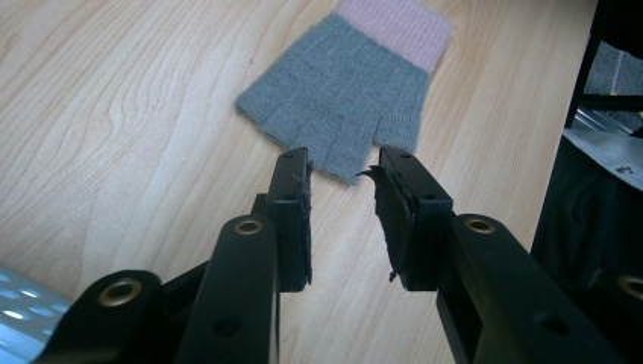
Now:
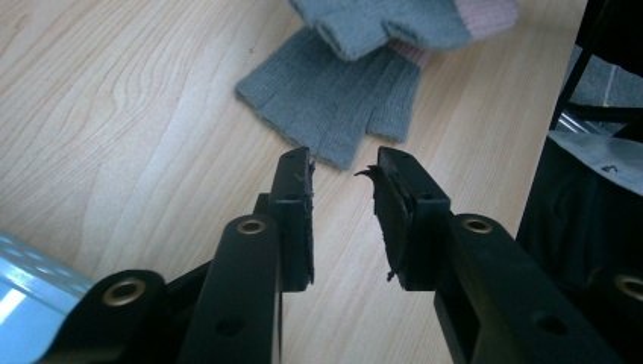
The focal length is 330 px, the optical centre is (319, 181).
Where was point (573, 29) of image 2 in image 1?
[586, 23]
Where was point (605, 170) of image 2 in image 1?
[620, 171]
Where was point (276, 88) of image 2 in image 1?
[279, 101]
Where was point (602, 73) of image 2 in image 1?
[610, 60]
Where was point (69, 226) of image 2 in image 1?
[68, 256]
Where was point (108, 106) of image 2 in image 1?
[104, 127]
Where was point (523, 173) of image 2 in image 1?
[538, 179]
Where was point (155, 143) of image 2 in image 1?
[154, 164]
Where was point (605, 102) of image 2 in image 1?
[613, 90]
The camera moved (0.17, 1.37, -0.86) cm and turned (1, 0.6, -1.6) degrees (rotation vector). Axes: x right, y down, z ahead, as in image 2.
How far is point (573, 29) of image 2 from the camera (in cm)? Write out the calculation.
Match in image 1: (586, 23)
Lens distortion: small
With the camera's turn undone = (586, 23) rotated by (-1, -0.6, 1.6) degrees = (582, 39)
Disparity in y = 39 - 29 = 10 px
Pixels from centre = 39 - 181 = -142 px
Depth = (focal length * move down - pixels from centre * move ahead) / disparity = (330 * 1.37 - (-142) * (-0.86)) / 10 = (452.1 - 122.12) / 10 = 329.98 / 10 = 33.0 cm
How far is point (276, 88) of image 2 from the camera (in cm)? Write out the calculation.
Match in image 1: (279, 101)
Lens distortion: small
With the camera's turn undone = (279, 101) rotated by (-1, -0.6, 1.6) degrees = (278, 106)
Disparity in y = 106 - 88 = 18 px
Pixels from centre = 106 - 181 = -75 px
Depth = (focal length * move down - pixels from centre * move ahead) / disparity = (330 * 1.37 - (-75) * (-0.86)) / 18 = (452.1 - 64.5) / 18 = 387.6 / 18 = 21.5 cm
